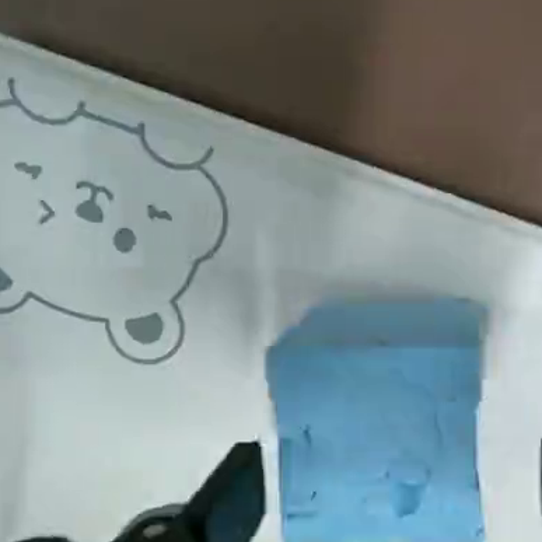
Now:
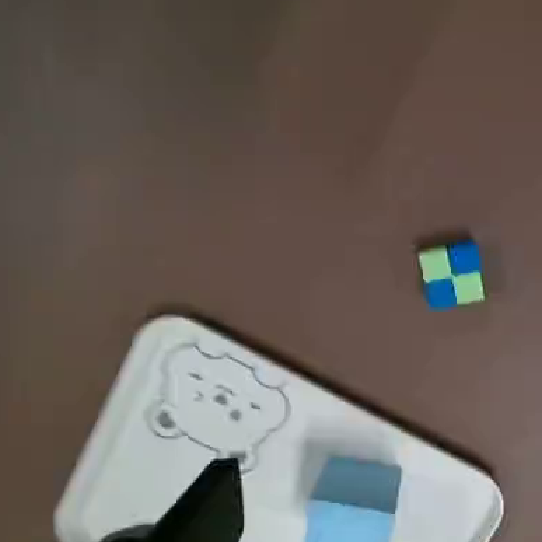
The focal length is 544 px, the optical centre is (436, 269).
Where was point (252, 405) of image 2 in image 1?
[154, 212]
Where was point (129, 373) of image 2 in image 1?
out of view
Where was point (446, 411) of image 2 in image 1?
out of view
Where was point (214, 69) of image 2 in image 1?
out of view
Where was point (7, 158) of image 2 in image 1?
out of view
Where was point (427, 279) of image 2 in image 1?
out of view
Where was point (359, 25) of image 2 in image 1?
out of view
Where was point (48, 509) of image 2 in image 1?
out of view
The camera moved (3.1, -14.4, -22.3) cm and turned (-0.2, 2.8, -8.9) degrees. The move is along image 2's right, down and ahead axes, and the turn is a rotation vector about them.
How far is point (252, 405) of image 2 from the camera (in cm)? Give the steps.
Same point in image 1: (154, 212)
Lens distortion: small
Corrected for the turn = (154, 212) rotated by (0.2, -2.8, 8.9) degrees = (132, 162)
Shift in y = 162 - 405 = -243 px
Pixels from centre = 162 - 269 = -107 px
Depth = (focal length · move down - pixels from centre · move ahead) / shift = (544 · (-14.4) - (-107) · (-22.3)) / (-243) = (-7833.6 - 2386.1) / (-243) = -10219.7 / (-243) = 42.1 cm
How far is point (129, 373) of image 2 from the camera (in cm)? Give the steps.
Same point in image 1: out of view, so can't triangulate
Estimated depth ≈ 41.6 cm
